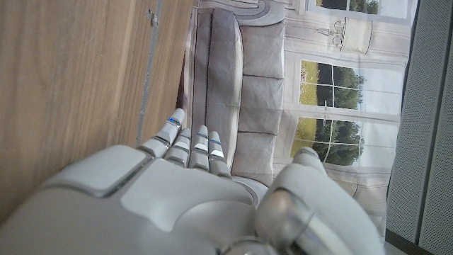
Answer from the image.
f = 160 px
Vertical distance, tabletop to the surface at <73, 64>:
0 cm.
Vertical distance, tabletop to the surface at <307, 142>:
49 cm.
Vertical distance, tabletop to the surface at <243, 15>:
18 cm.
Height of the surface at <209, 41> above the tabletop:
8 cm.
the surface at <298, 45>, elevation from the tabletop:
39 cm.
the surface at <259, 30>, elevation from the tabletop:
24 cm.
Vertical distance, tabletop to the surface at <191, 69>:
3 cm.
